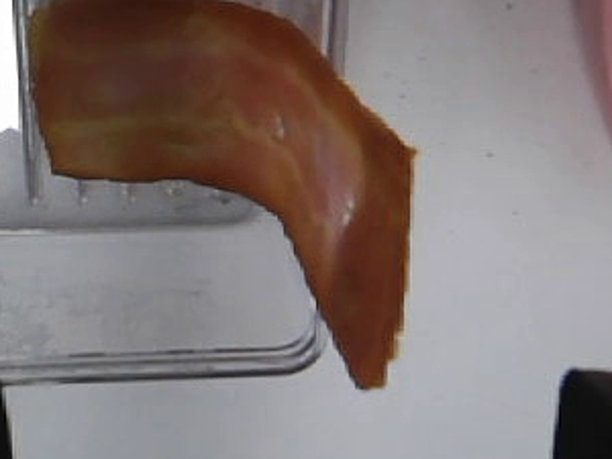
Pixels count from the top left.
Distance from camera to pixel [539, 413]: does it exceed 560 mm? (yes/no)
no
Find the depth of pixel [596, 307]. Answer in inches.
10.6 in
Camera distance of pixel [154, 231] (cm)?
24.0 cm
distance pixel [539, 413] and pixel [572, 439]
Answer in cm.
17.3 cm
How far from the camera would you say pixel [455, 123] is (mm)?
241 mm
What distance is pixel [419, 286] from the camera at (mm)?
259 mm
